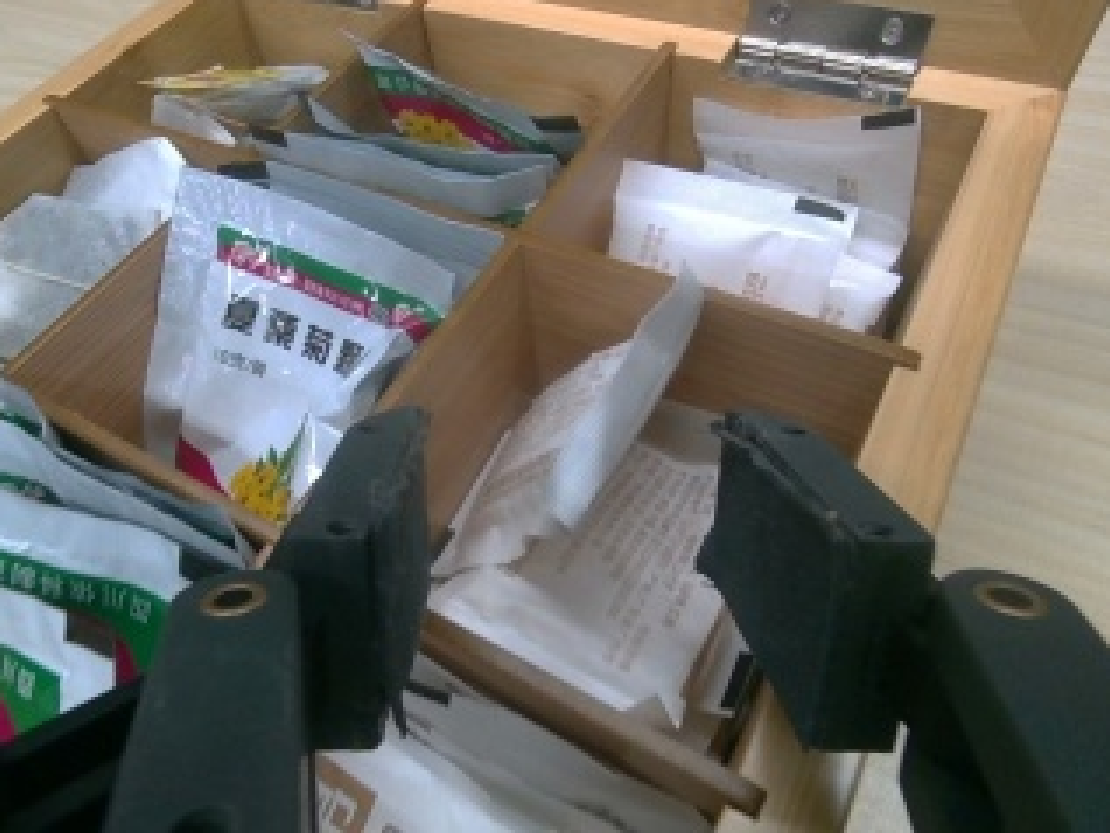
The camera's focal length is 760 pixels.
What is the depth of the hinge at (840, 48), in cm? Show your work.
True size ≈ 3.8 cm
Edges: (743, 30), (918, 63)
Size in pixels = √((918 − 743)² + (63 − 30)²) = 178 px
Depth = focal length × true size ÷ size in pixels = 760 × 3.8 ÷ 178 = 16.2 cm
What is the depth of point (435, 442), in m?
0.140
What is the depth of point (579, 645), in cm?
12.2
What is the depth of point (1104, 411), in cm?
19.3
